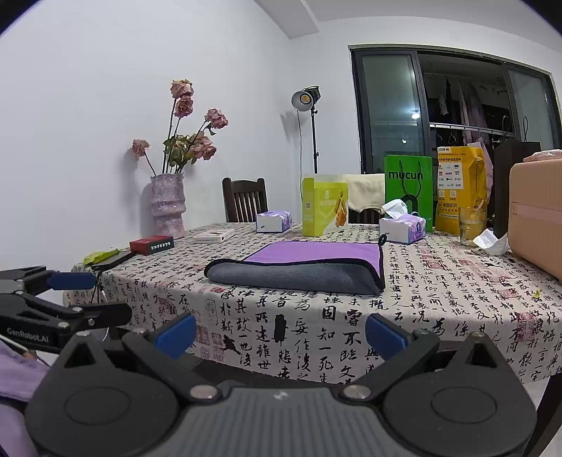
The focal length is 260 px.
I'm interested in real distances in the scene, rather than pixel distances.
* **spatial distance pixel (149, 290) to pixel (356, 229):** 71.3 cm.
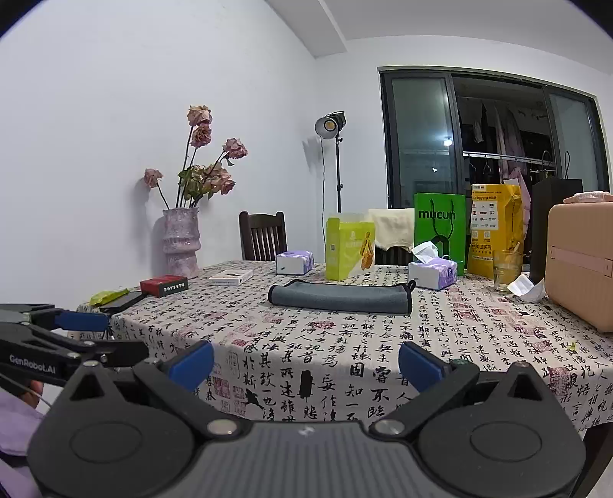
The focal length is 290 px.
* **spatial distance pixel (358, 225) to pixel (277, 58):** 158.9 cm.
